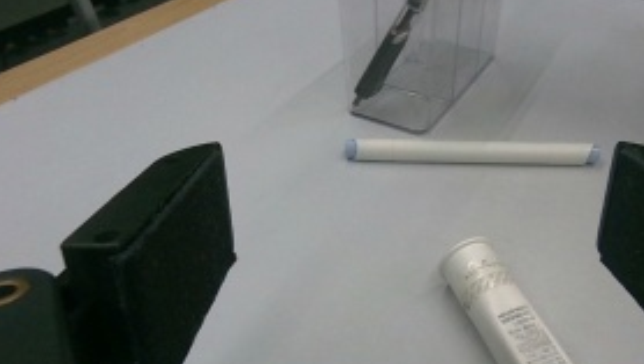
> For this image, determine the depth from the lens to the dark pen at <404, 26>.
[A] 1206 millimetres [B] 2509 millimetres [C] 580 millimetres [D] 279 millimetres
D
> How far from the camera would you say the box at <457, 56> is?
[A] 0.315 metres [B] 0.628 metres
A
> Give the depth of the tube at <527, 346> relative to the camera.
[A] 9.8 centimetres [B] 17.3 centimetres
B
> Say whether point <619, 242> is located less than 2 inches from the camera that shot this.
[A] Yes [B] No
B
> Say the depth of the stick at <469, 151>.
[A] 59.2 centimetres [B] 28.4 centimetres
B
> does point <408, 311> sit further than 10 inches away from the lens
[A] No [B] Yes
A
